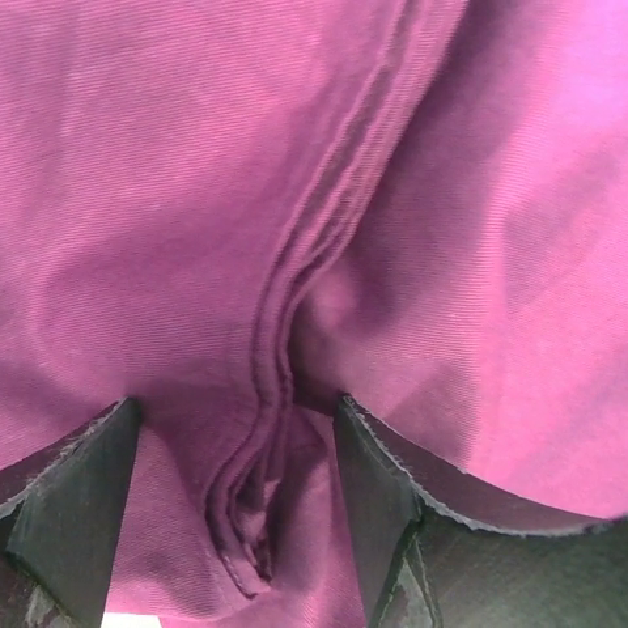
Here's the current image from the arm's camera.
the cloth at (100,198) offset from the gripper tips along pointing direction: 2.0 cm.
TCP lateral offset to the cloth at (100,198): 3.0 cm left.
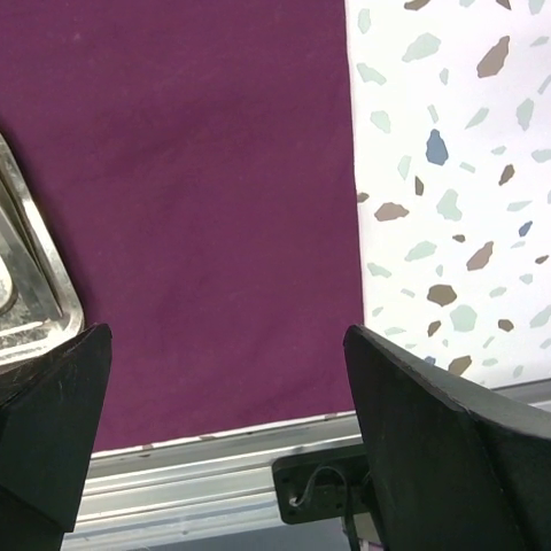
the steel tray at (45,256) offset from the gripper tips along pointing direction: 10.4 cm.
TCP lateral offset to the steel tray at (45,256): 11.1 cm left.
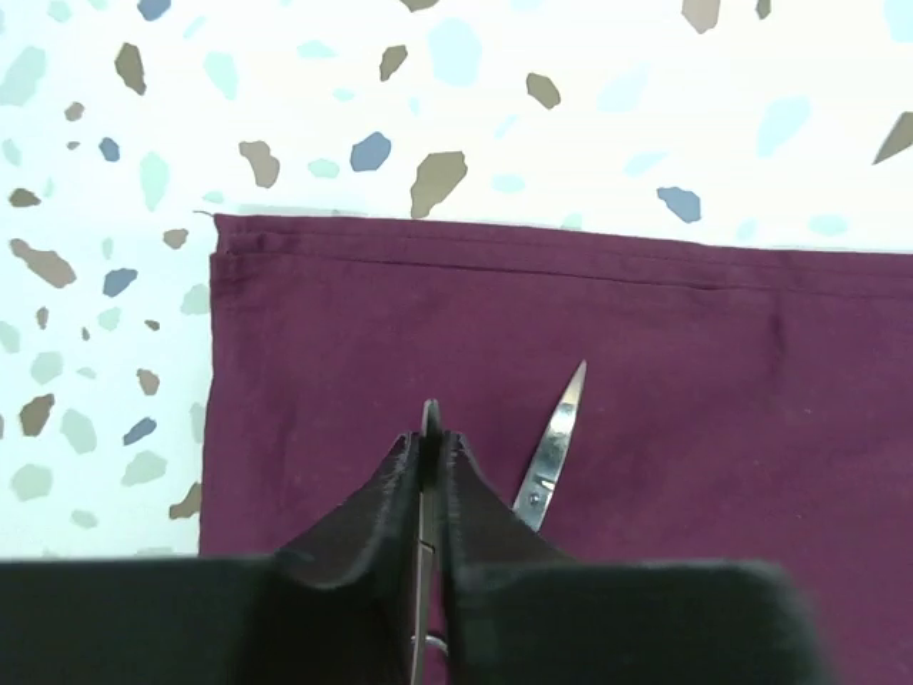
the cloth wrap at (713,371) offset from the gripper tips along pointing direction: 3.0 cm.
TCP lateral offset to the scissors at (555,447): 3.8 cm right.
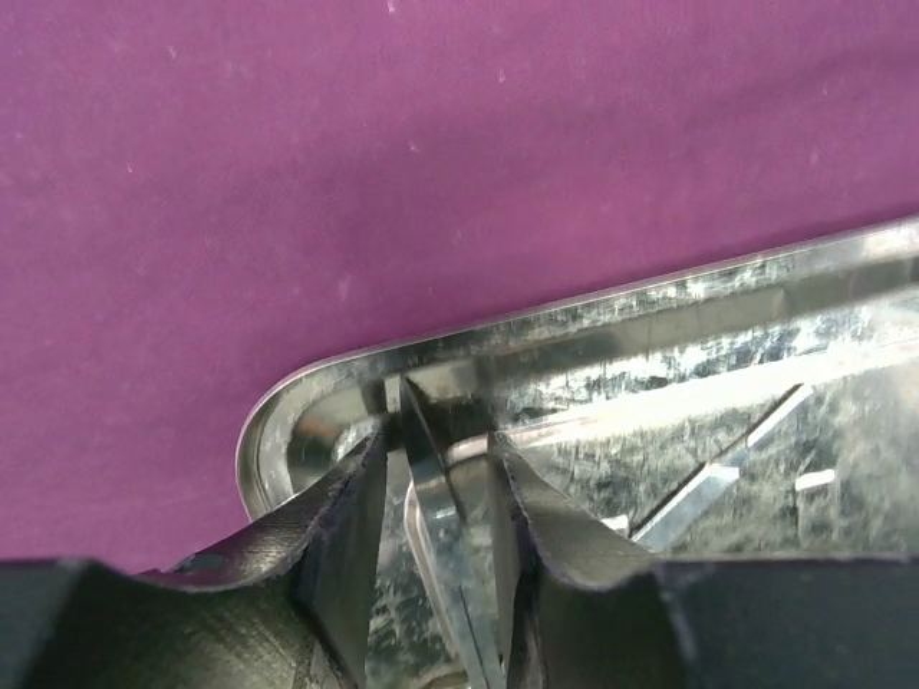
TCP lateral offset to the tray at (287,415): 3.8 cm left.
